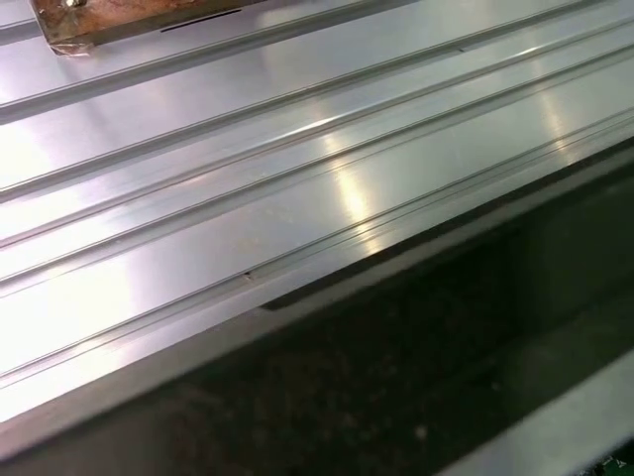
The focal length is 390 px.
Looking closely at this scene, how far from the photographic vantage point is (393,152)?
22.3 cm

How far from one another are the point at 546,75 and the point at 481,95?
0.05 meters

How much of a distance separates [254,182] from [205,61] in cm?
7.0

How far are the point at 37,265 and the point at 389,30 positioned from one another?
0.741ft

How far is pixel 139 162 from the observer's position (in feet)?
0.64

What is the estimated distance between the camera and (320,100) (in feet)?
0.71

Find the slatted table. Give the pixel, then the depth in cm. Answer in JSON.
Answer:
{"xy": [247, 149], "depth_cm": 20.6}

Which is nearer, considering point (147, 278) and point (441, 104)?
point (147, 278)

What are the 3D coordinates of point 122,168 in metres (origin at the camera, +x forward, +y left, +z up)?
(0.193, 0.097, 0.037)

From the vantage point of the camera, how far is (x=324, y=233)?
0.685 ft

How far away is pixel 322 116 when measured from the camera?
0.22 meters

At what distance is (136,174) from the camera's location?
0.637ft

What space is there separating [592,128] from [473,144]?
0.280 ft

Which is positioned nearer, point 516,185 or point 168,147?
point 168,147

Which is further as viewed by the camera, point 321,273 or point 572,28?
point 572,28

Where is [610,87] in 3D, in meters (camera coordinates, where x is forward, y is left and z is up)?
(0.254, -0.192, 0.101)

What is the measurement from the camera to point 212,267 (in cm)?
19.7

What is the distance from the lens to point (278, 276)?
0.21 metres
